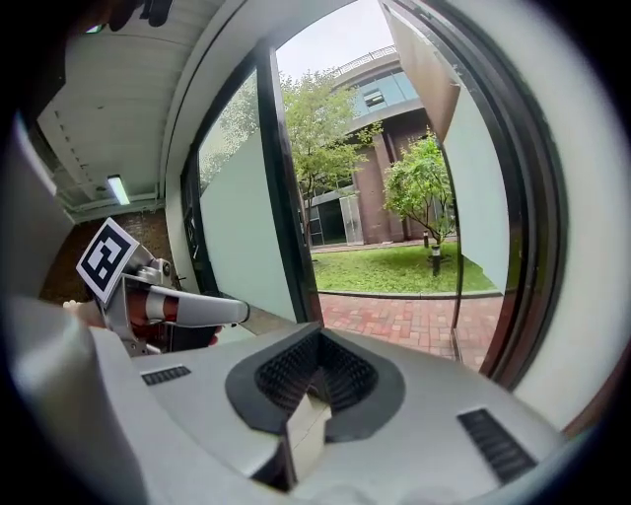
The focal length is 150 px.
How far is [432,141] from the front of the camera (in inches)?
82.65

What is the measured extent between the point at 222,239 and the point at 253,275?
1.879 ft

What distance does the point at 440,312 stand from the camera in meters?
1.332

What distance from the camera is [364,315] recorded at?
175.5cm

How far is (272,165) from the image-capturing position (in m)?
0.549

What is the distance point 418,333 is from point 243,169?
2.038 meters

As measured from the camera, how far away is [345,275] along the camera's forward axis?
3350mm

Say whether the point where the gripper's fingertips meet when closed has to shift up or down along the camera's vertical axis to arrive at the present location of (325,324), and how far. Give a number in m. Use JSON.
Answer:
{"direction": "down", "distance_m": 0.892}

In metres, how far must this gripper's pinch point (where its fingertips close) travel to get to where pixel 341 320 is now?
1.882

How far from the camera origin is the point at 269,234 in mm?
788

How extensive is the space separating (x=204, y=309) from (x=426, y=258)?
405.5 centimetres

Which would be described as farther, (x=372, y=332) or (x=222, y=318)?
(x=372, y=332)

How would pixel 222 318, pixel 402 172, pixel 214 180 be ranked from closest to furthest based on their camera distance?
pixel 222 318, pixel 214 180, pixel 402 172

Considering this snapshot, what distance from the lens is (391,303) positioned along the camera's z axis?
6.047ft

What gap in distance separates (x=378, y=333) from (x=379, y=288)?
107.6cm

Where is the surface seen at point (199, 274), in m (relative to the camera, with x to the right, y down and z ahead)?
(-2.015, 0.437, 2.150)

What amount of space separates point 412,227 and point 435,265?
450.0cm

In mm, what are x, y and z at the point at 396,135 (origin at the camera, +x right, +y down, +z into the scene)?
(3522, -4977, 5026)

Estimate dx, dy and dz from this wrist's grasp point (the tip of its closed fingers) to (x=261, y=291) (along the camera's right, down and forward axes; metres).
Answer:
(-0.374, 0.241, 0.872)

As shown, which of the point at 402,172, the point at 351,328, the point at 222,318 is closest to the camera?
the point at 222,318

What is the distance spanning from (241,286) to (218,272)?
61.9 centimetres

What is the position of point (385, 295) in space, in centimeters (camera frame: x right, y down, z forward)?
(102.8, 68.7, 203.6)

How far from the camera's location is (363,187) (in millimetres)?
6864

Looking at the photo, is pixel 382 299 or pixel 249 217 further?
pixel 382 299

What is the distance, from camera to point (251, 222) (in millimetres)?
877

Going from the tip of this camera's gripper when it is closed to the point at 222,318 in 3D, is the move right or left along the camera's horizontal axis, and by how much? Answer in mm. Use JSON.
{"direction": "left", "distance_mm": 113}
